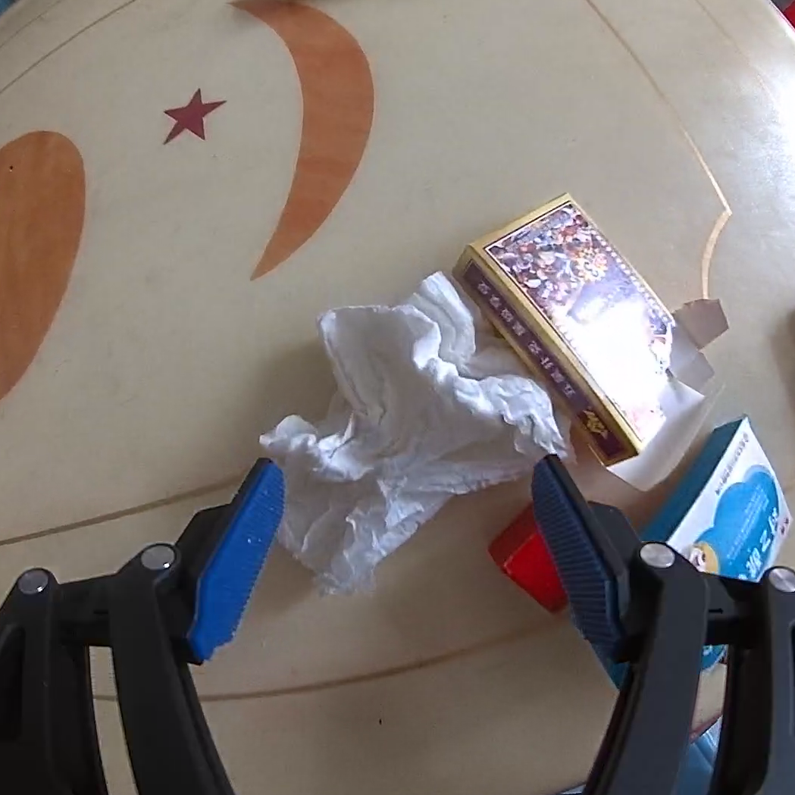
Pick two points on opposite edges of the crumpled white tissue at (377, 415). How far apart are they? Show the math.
Actual size ≈ 7.8 cm
Endpoints: (318, 326), (440, 509)
Apparent size = √((440 - 318)² + (509 - 326)²) = 220 px
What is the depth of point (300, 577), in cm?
17.4
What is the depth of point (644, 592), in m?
0.063
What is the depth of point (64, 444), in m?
0.186
